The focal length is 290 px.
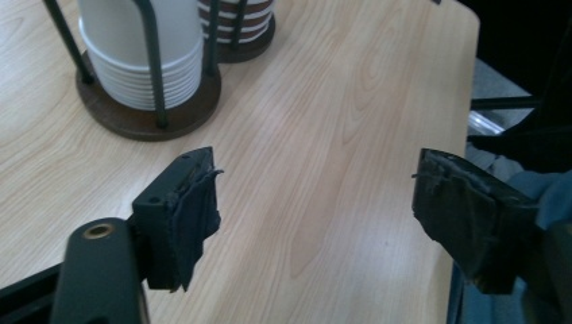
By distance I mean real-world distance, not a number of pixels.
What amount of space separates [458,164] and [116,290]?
88 mm

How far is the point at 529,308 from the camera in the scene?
0.062 metres

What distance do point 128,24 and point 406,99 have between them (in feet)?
0.905

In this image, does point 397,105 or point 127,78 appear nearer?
point 127,78

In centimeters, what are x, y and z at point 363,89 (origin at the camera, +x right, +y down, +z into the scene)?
(8.3, -7.7, 31.2)

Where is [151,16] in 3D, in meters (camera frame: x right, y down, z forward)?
(-0.061, -0.066, 0.132)

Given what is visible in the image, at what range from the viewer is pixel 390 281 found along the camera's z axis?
0.229 metres

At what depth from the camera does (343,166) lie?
0.263m

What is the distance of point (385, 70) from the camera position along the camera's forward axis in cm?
33.6

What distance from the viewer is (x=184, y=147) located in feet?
0.750

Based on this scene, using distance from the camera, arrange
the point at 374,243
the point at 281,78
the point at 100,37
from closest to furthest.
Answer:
the point at 100,37 → the point at 374,243 → the point at 281,78

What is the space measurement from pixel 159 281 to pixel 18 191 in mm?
178

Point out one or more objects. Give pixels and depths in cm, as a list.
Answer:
- white cups (138,61): 17.8 cm

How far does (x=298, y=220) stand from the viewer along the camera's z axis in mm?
229

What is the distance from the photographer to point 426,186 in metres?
0.092

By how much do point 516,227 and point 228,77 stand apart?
248 millimetres

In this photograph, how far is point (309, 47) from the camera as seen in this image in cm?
31.7

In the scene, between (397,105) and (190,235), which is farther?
(397,105)
